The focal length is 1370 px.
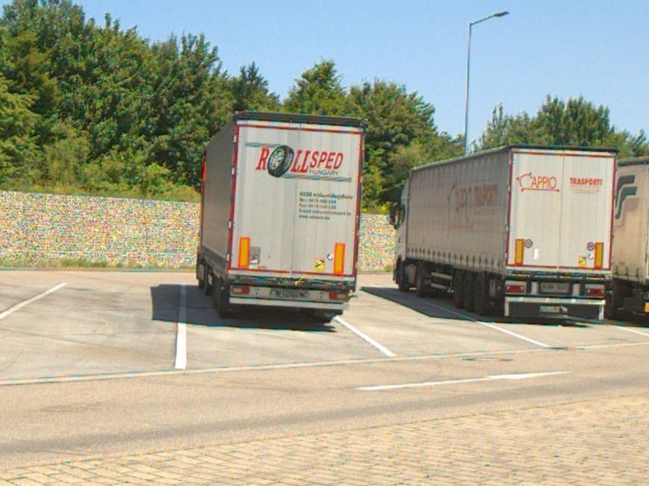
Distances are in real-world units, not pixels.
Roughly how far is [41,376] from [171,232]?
38.4 metres

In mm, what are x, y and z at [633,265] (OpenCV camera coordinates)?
(7628, 542, 34854)

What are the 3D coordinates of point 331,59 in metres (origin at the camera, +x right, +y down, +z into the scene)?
(0.31, -8.95, 70.51)

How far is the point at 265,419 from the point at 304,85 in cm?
5908

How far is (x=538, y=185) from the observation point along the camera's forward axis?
32.6 metres

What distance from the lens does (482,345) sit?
25604 mm

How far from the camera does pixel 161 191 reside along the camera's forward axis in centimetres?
5765

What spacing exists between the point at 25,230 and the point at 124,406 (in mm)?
36943

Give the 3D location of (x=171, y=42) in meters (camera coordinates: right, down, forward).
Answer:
(-6.83, -8.51, 61.08)

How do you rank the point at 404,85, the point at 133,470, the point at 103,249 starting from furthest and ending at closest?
the point at 404,85 > the point at 103,249 > the point at 133,470

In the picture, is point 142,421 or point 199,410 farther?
point 199,410

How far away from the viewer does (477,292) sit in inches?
1406

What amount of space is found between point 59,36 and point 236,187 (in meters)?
32.9

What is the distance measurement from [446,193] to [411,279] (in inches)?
228

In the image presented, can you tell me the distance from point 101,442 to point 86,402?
3284 millimetres

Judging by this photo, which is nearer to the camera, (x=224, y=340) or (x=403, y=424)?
(x=403, y=424)

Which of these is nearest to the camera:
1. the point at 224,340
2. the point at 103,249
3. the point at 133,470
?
the point at 133,470

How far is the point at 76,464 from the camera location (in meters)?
8.61

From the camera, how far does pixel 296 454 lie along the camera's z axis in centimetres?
973

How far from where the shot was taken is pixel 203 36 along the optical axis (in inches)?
2488

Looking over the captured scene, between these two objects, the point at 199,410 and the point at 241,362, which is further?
the point at 241,362

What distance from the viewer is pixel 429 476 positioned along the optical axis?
8981 mm

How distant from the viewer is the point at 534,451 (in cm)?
1027
